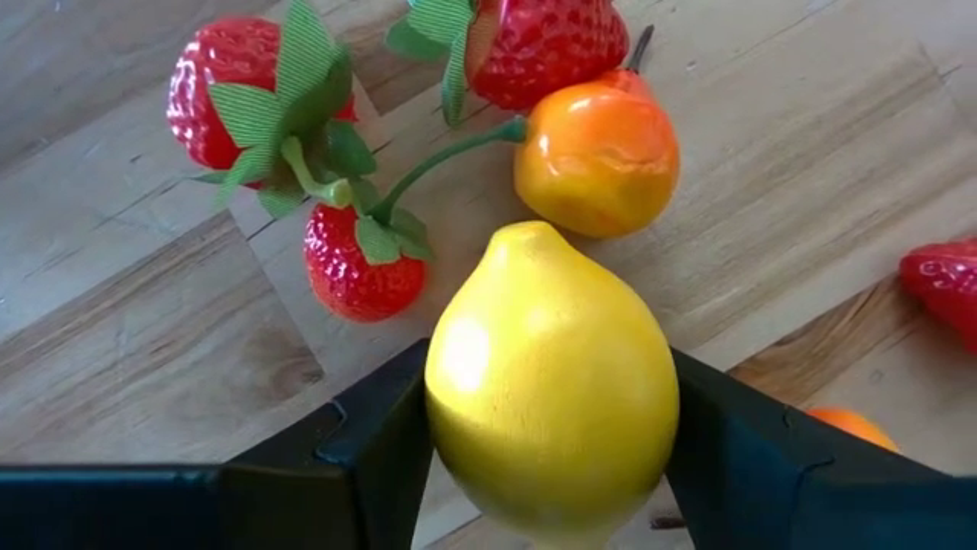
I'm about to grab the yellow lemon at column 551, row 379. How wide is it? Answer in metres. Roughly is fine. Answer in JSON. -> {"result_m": 0.04}
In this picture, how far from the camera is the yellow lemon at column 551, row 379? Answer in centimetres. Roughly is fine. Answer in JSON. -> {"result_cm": 7}
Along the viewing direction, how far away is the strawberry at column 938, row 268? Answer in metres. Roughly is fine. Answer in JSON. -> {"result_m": 0.10}
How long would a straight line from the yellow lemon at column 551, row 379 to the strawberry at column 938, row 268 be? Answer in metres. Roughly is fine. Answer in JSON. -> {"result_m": 0.09}
